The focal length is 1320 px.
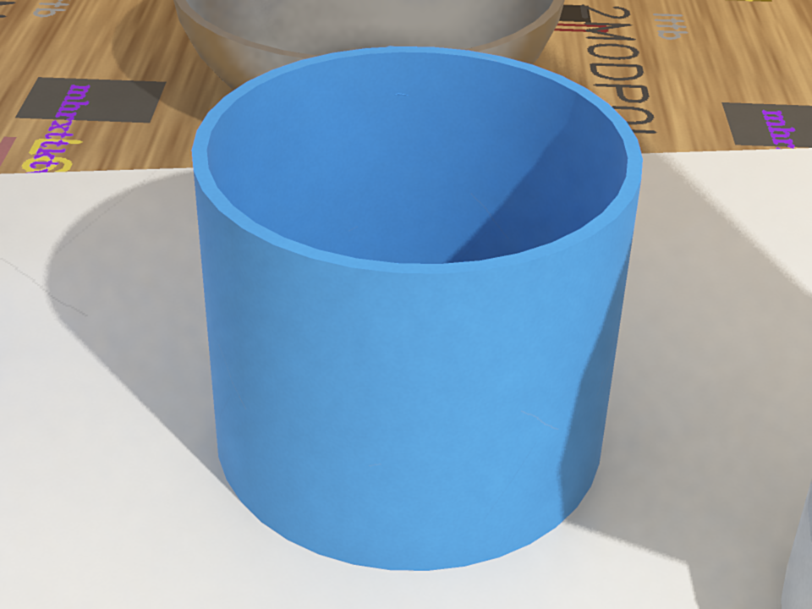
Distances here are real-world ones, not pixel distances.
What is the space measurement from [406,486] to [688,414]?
0.09 m

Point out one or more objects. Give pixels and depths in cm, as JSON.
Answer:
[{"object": "mug", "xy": [408, 356], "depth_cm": 24.4}]

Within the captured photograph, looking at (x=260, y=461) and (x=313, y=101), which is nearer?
(x=260, y=461)

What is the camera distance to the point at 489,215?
0.33 m

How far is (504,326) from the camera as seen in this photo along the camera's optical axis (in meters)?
0.24

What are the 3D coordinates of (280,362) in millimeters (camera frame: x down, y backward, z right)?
(11, -256, -24)

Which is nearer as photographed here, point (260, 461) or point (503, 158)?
point (260, 461)

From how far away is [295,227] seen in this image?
32.0 cm

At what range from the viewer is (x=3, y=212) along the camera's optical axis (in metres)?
0.39

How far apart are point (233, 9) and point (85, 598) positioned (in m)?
0.25

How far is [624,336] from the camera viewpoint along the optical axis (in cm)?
34.5

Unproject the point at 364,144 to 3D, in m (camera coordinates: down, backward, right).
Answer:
(-0.038, -0.316, -0.010)

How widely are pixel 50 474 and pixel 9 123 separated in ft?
0.57

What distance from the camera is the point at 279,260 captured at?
0.24 m

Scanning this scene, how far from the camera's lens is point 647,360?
13.28 inches

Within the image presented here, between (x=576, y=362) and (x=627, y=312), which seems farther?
(x=627, y=312)

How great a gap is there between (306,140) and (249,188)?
19 mm

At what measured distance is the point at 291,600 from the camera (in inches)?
10.70
